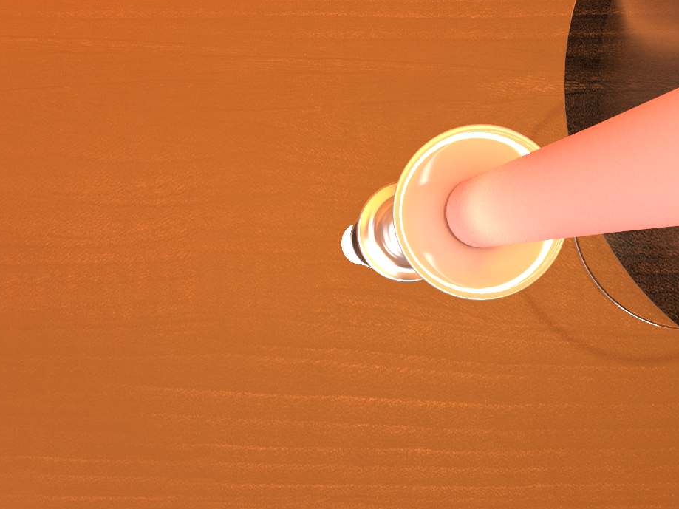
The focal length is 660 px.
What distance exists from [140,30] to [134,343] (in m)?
0.13

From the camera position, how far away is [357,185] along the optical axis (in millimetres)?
282

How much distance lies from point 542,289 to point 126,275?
0.59 ft

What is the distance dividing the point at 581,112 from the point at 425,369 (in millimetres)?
129

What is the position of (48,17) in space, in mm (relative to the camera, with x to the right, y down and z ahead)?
(-125, -102, 280)

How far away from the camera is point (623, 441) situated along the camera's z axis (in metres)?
0.28

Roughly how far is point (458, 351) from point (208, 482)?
0.12 m

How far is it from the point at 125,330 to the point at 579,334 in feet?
0.64

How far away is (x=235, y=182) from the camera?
0.92ft

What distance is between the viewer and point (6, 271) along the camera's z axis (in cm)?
28

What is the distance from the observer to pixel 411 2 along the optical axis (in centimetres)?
28

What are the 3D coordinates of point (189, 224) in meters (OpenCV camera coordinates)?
(-0.06, -0.01, 0.28)

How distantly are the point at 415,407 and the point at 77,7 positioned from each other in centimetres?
23

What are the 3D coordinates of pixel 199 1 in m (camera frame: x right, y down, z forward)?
(-0.06, -0.11, 0.28)

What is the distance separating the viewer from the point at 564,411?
0.28 metres

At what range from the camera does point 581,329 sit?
284 mm

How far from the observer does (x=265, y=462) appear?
28cm

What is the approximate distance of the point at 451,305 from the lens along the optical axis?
283 millimetres
